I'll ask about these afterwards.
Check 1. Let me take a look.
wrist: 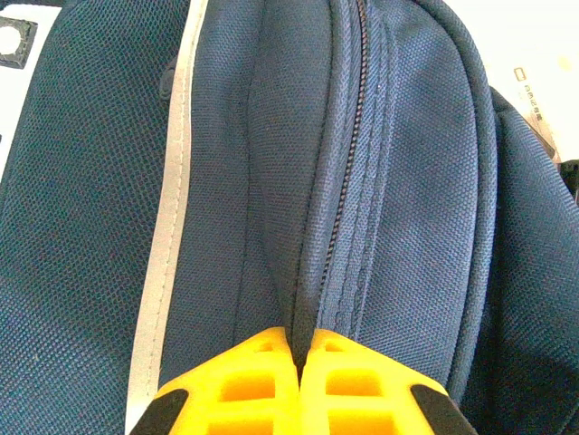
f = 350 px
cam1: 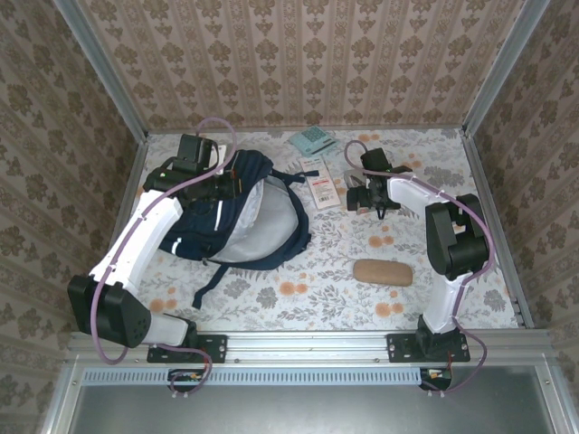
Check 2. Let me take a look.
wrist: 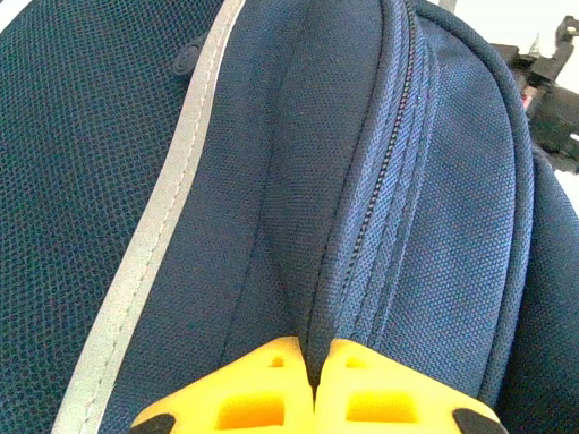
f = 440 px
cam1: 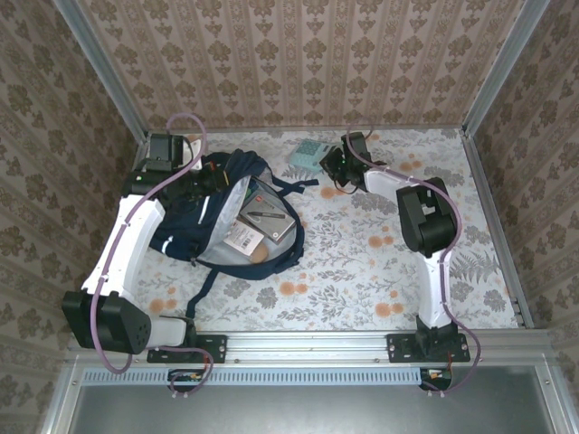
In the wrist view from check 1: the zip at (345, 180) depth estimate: 0.082 meters
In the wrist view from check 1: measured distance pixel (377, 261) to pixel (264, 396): 0.043 meters
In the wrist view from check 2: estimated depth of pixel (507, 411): 0.122 meters
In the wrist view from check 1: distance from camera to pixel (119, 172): 0.121 meters
